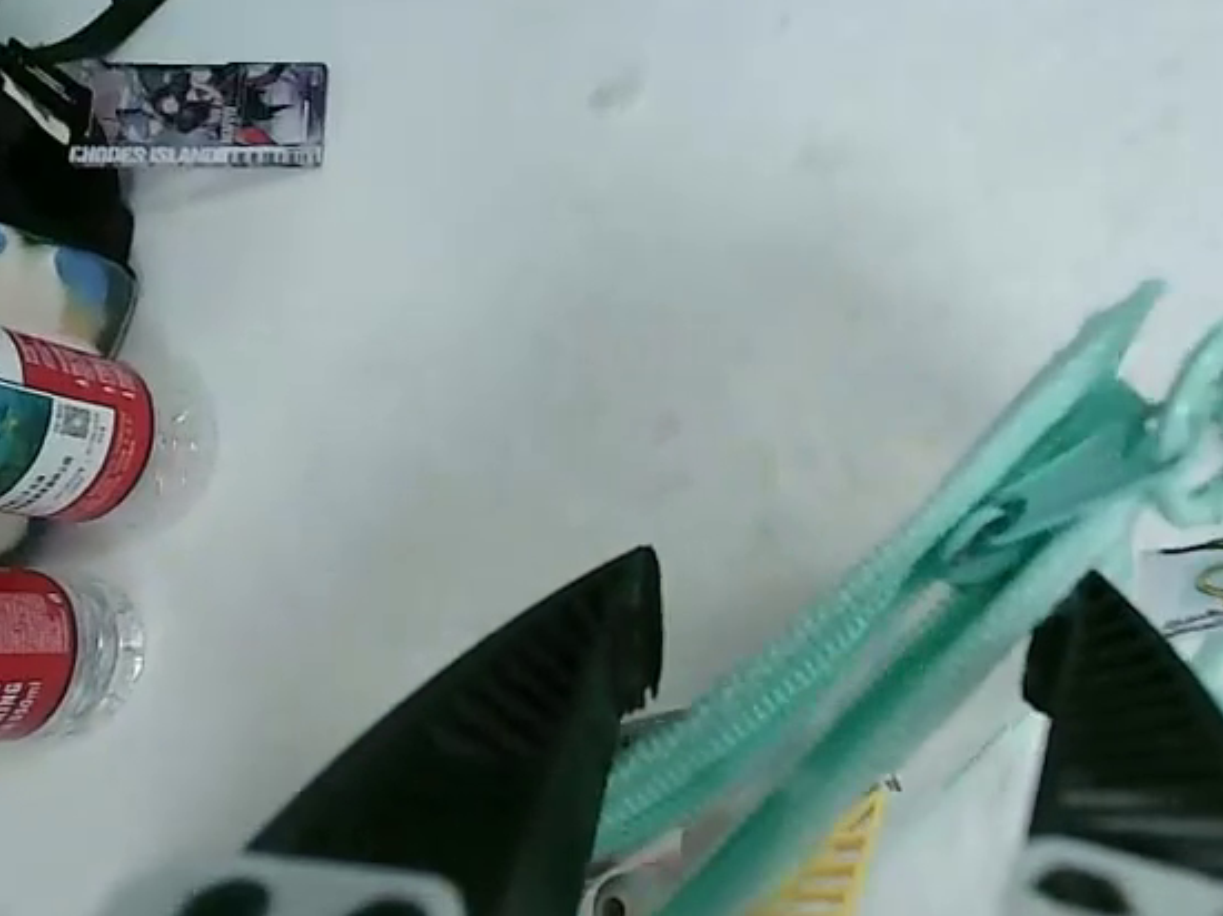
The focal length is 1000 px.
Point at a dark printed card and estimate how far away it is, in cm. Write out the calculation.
Location: (239, 112)
Edges: (92, 114), (323, 114)
Apparent size = 323 - 92 = 231 px
True size ≈ 9.7 cm
Distance = focal length * true size / apparent size = 1000 * 9.7 / 231 = 42.0 cm
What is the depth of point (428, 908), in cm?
7.5
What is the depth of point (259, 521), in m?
0.403
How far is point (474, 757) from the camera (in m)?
0.098
